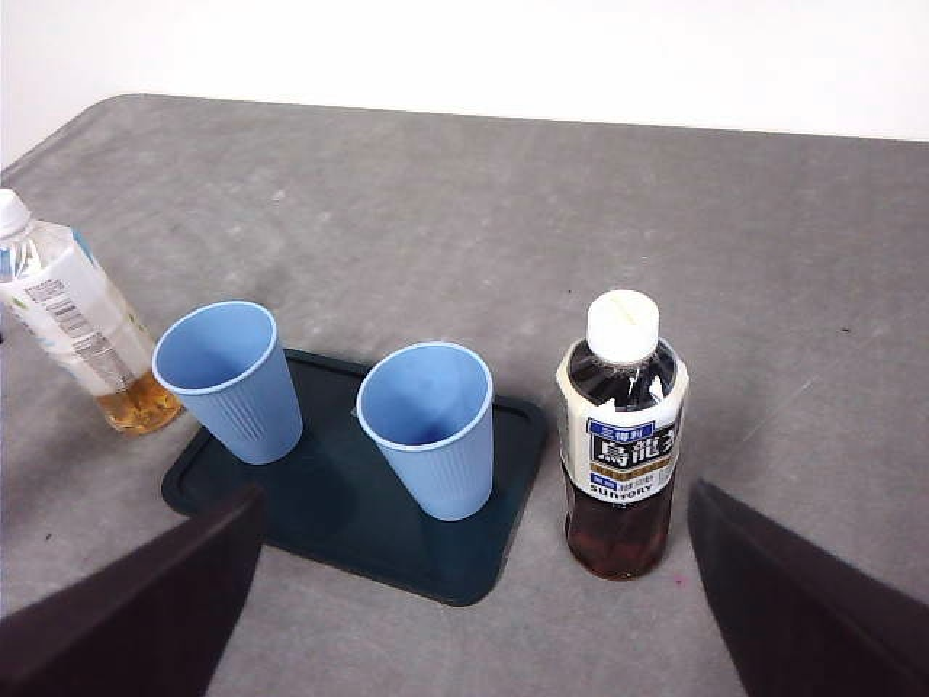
- Hand placement for shoving the dark tea bottle near (620,437) toward the gripper: right or left side of it, from the camera's view?
- right
- If the left and right halves of the photo were swapped, would the dark tea bottle near (620,437) end up in the right half?
- no
